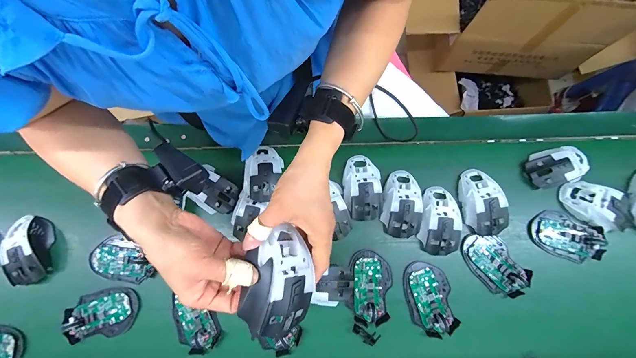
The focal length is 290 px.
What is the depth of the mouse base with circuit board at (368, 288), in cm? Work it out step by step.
Edge pixels: (369, 249), (375, 326)
Real size ≈ 12.7 cm
Size in pixels = √((375 - 369)² + (326 - 249)²) = 77 px
Distance from the camera = focal length · real size / size in pixels = 290 · 12.7 / 77 = 47.8 cm
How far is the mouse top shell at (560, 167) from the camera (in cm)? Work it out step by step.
Edge pixels: (525, 175), (587, 157)
Real size ≈ 11.5 cm
Size in pixels = √((587 - 525)² + (175 - 157)²) = 65 px
Distance from the camera = focal length · real size / size in pixels = 290 · 11.5 / 65 = 51.3 cm
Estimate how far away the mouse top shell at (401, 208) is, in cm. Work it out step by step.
Edge pixels: (407, 171), (398, 237)
Real size ≈ 11.6 cm
Size in pixels = √((407 - 398)² + (237 - 171)²) = 67 px
Distance from the camera = focal length · real size / size in pixels = 290 · 11.6 / 67 = 50.2 cm
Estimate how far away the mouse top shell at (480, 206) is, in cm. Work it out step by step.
Edge pixels: (480, 170), (481, 235)
Real size ≈ 11.2 cm
Size in pixels = √((481 - 480)² + (235 - 170)²) = 65 px
Distance from the camera = focal length · real size / size in pixels = 290 · 11.2 / 65 = 50.0 cm
